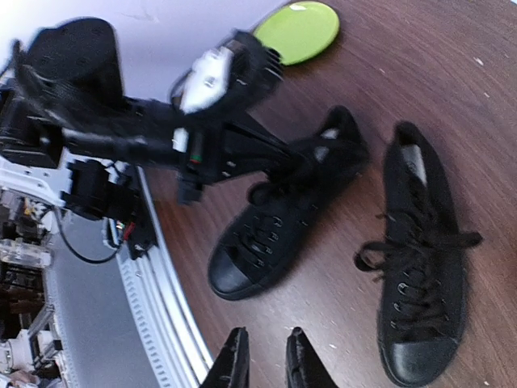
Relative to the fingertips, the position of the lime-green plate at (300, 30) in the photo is higher.
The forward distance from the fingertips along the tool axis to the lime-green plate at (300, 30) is 16.2 inches.
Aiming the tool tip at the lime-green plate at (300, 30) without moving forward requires 2.4 inches right and 6.8 inches up.
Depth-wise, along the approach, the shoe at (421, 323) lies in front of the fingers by 2.6 inches.
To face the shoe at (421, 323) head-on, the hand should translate 5.2 inches right and 3.6 inches down.
